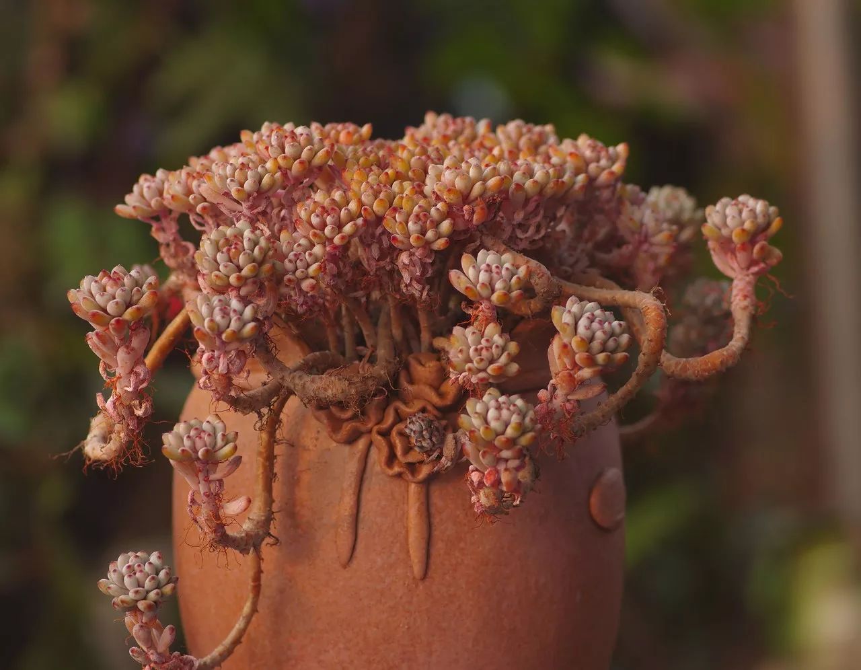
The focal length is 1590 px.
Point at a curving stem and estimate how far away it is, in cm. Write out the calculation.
Position in the image: (646, 347)
Endpoints: (606, 421), (632, 292)
Size in the image = √((632 − 606)² + (421 − 292)²) = 132 px
Physical size ≈ 3.3 cm
Depth = focal length × physical size / size in the image = 1590 × 3.3 / 132 = 39.8 cm
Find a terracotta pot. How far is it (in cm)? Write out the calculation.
Position in the image: (381, 587)
Endpoints: (177, 553), (621, 567)
Size in the image = √((621 − 177)² + (567 − 553)²) = 444 px
Physical size ≈ 11.6 cm
Depth = focal length × physical size / size in the image = 1590 × 11.6 / 444 = 41.5 cm
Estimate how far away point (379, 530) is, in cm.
41.0
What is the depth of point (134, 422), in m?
0.393
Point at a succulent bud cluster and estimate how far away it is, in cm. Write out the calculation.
Position in the image: (117, 351)
Endpoints: (117, 458), (119, 265)
Size in the image = √((119 − 117)² + (458 − 265)²) = 193 px
Physical size ≈ 4.7 cm
Depth = focal length × physical size / size in the image = 1590 × 4.7 / 193 = 38.7 cm
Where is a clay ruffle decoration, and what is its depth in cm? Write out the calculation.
Position in the image: (398, 448)
Endpoints: (344, 567), (425, 353)
Size in the image = √((425 − 344)² + (567 − 353)²) = 229 px
Physical size ≈ 5.9 cm
Depth = focal length × physical size / size in the image = 1590 × 5.9 / 229 = 41.0 cm
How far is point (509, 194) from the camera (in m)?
0.396
